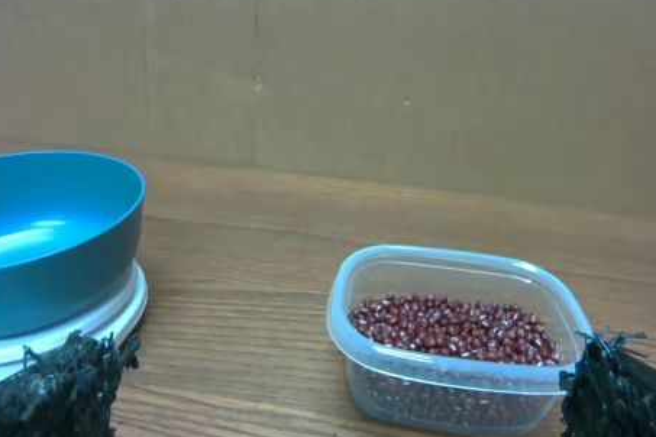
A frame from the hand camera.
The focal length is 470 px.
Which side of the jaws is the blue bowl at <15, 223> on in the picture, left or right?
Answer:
left
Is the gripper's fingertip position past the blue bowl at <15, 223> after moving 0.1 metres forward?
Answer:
no
